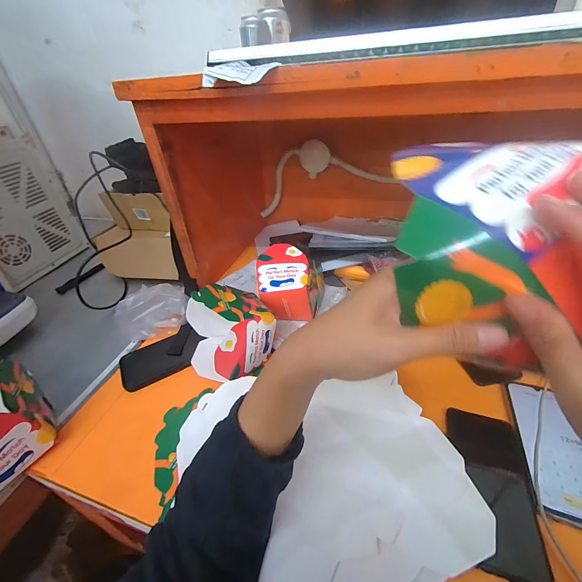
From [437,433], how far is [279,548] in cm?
20.6

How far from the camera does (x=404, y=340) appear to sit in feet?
0.491

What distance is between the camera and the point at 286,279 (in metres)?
0.497

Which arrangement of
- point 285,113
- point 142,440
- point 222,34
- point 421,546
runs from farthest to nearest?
point 222,34, point 142,440, point 285,113, point 421,546

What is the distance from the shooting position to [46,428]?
0.356m

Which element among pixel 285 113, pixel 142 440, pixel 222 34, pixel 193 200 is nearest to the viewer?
pixel 285 113

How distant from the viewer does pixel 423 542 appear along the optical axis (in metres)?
0.261

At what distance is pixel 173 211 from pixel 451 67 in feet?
1.508

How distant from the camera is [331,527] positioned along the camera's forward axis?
0.907 feet

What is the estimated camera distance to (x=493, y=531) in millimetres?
257

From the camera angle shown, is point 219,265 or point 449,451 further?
point 219,265

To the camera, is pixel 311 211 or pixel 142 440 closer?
pixel 142 440

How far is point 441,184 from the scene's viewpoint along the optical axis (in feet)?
0.505

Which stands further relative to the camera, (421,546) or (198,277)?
(198,277)

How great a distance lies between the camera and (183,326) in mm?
535

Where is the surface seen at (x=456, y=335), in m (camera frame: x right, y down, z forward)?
(0.088, 0.024, 0.149)

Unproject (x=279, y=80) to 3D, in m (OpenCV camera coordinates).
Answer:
(-0.013, -0.251, 0.335)

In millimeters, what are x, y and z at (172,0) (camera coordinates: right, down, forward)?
(-280, -689, 664)

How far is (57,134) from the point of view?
3.197 ft

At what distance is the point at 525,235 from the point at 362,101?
30.0 cm

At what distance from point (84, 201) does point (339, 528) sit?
128.5 cm

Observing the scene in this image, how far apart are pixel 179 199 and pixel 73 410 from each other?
1.278 ft

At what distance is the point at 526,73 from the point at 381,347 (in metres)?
0.330
